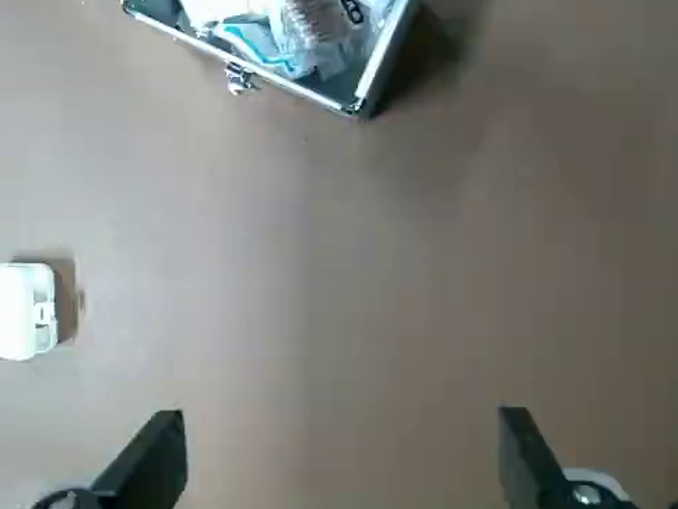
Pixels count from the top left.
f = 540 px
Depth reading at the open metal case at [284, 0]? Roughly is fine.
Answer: Somewhere near 21 inches.
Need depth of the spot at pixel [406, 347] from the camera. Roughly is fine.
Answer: The depth is 25 inches.
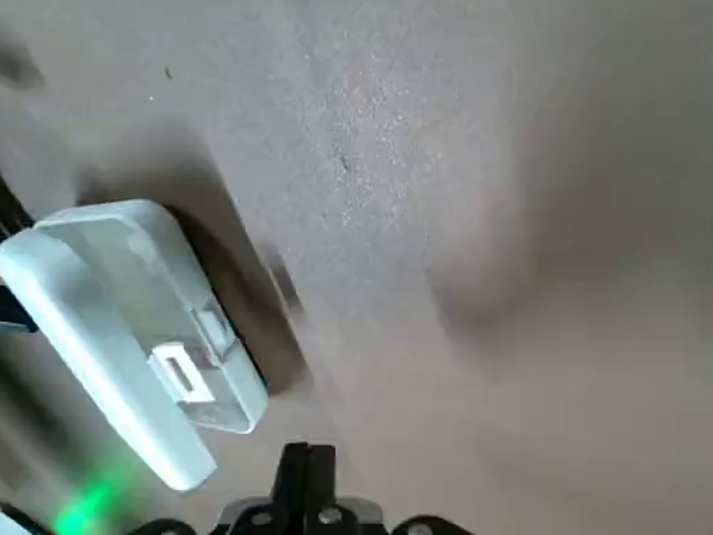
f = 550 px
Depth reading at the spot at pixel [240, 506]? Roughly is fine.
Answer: Somewhere near 4 inches.
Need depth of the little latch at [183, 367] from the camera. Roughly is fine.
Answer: The depth is 9 inches.
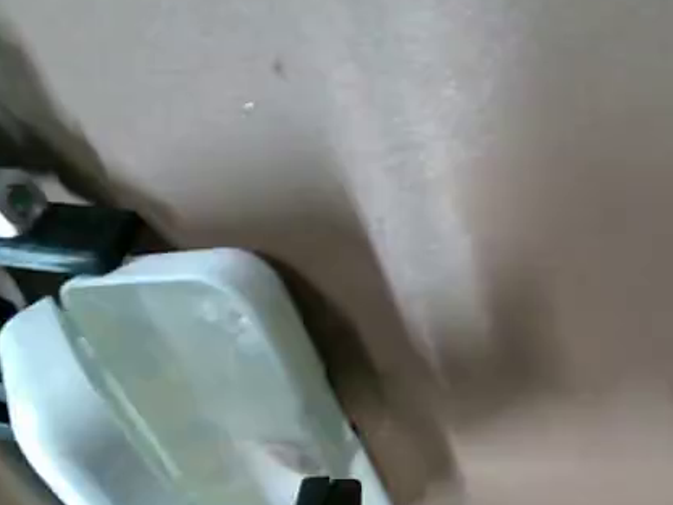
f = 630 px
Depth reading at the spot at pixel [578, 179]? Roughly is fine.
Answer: Somewhere near 4 inches.
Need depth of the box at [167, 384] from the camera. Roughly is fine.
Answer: The depth is 7 inches.
